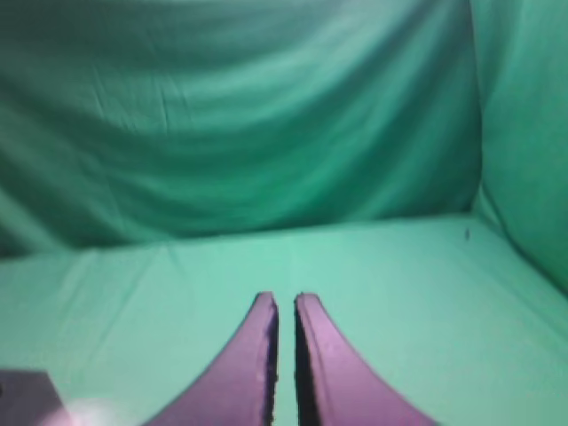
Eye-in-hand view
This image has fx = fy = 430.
Which sits in front relative to the camera, point x=420, y=349 or point x=340, y=306? Answer in JSON. -> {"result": "point x=420, y=349"}
depth of point x=215, y=275 relative to point x=477, y=372, how much more
(Unit: millimeters) A rough figure will do. Answer in JSON. -> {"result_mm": 233}
i need the depth for point x=363, y=339
(Unit: millimeters) A rough figure will do. Answer in JSON. -> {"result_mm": 482}
Give the 3D distance separating point x=477, y=372 and point x=340, y=306. (Unit: millimeters) A rough figure will do. Answer in JSON. -> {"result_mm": 170}
Are the camera and point x=19, y=340 separated by more than 1400mm? Answer in JSON. -> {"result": false}
What distance is point x=341, y=323 from the camera at (millimeters)? A rough figure will do. Answer in JSON. -> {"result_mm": 512}
What's the spatial distance between point x=215, y=275 and point x=363, y=339 (millimeters)? A rough figure will do. Answer in JSON. -> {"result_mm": 260}
